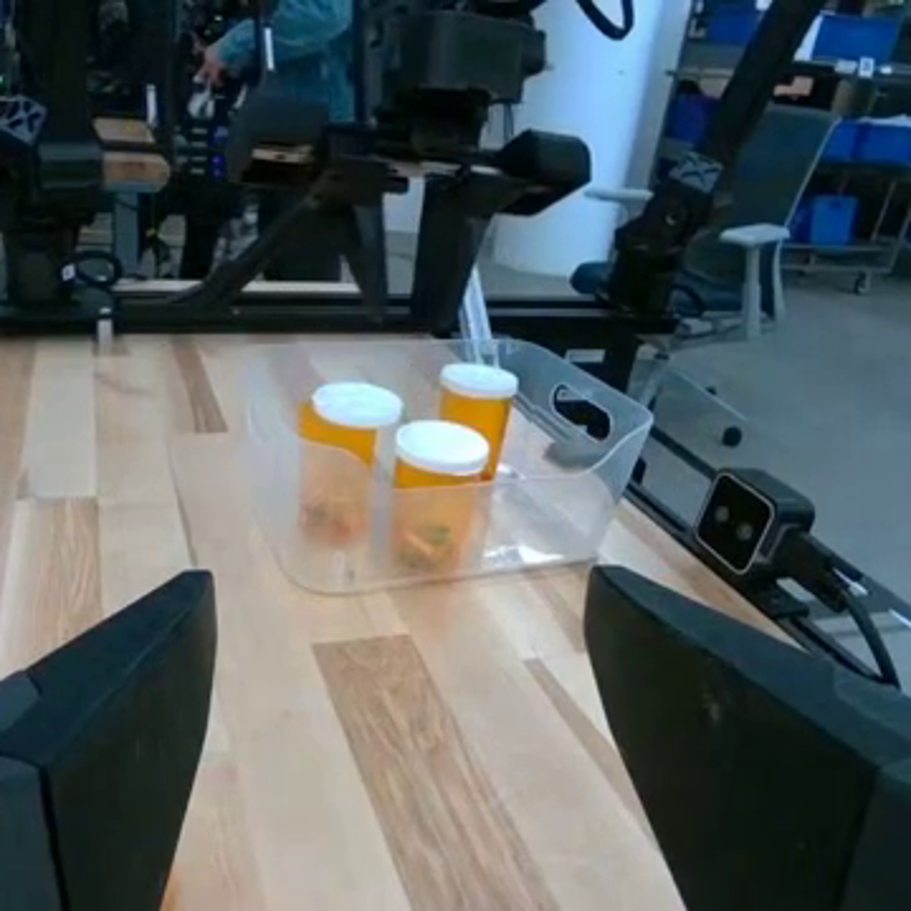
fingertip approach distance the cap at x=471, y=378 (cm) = 33.1
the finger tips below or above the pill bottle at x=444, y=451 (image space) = below
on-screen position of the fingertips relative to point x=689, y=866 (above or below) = above
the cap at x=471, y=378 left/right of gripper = right
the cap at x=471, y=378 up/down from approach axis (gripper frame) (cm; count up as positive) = -5.1
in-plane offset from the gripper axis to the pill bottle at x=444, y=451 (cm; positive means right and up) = +4.1, -7.4
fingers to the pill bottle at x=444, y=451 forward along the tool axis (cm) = 27.7
